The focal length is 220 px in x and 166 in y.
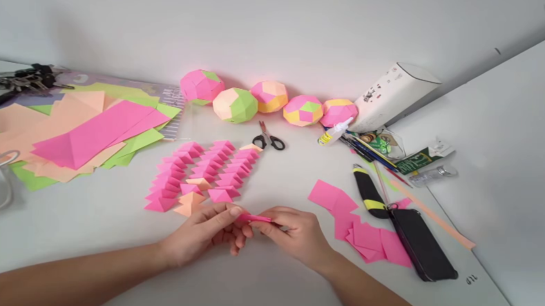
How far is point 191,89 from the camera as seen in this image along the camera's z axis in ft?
1.442

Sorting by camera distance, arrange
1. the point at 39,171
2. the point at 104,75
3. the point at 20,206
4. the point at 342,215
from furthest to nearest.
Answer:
the point at 104,75 → the point at 342,215 → the point at 39,171 → the point at 20,206

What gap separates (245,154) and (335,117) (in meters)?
0.264

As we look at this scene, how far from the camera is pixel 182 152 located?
1.244 ft

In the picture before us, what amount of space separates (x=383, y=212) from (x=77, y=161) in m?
0.550

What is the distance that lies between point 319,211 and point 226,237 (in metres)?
0.183

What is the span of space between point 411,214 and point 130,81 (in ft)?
2.294

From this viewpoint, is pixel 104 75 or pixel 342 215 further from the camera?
pixel 104 75

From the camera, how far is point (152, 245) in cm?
24.0

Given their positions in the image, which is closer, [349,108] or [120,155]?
[120,155]

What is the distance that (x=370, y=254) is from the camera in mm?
379

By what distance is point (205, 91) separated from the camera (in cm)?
44.4

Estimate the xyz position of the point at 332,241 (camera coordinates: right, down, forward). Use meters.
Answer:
(0.096, 0.195, 0.372)

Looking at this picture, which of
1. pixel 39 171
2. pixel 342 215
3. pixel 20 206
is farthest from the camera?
pixel 342 215

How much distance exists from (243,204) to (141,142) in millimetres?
232

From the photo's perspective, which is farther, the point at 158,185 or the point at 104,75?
the point at 104,75

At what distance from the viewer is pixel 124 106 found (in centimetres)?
41.5

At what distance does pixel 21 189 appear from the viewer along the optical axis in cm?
27.0

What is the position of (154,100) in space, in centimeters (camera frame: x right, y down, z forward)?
(-25.5, -15.1, 45.4)

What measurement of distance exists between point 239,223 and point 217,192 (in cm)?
8.1

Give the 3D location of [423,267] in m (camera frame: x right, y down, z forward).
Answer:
(0.244, 0.250, 0.384)

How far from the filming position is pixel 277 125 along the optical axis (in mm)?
537

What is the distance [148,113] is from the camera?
1.384 ft
